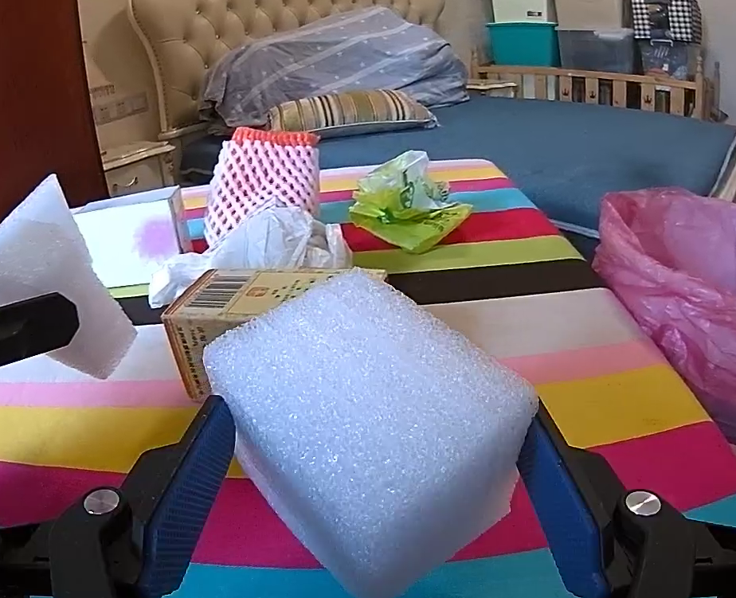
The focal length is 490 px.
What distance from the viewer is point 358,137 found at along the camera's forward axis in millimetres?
1517

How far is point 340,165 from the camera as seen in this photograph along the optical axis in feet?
4.093

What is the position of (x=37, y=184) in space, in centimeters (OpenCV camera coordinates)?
(-65.7, -22.1, 79.5)

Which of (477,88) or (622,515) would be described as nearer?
(622,515)

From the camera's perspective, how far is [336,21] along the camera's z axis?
2.008 meters

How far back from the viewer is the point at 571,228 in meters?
0.872

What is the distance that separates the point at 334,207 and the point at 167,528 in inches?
16.82

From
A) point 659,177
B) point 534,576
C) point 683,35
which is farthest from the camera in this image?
point 683,35

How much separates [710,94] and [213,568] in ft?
12.590

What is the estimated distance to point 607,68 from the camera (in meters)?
2.741

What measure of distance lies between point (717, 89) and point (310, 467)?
13.621ft

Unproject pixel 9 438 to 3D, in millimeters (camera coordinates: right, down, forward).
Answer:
(-200, 79, 212)

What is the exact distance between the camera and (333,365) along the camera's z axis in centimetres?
10.8

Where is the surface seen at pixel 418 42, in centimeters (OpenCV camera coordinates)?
(23.8, -121.2, 209.7)

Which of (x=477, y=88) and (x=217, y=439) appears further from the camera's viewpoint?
(x=477, y=88)

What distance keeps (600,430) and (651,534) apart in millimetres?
140

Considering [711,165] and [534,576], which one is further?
[711,165]

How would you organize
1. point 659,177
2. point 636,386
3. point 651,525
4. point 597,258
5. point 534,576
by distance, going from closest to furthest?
point 651,525
point 534,576
point 636,386
point 597,258
point 659,177

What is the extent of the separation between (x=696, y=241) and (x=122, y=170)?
181.8 centimetres

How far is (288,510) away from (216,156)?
74.13 inches

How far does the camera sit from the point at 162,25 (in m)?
1.761

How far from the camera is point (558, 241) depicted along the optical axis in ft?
1.187

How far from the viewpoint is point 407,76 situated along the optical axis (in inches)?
80.86
